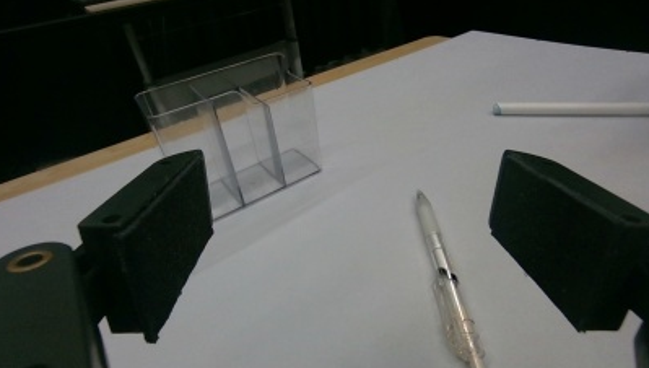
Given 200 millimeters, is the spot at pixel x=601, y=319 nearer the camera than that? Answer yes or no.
Yes
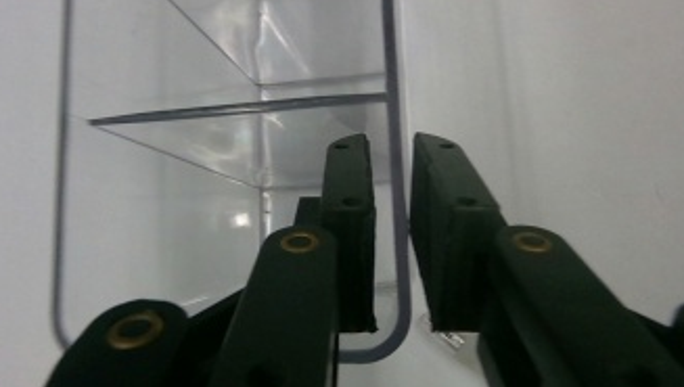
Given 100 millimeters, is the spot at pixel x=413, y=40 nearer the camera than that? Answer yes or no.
No
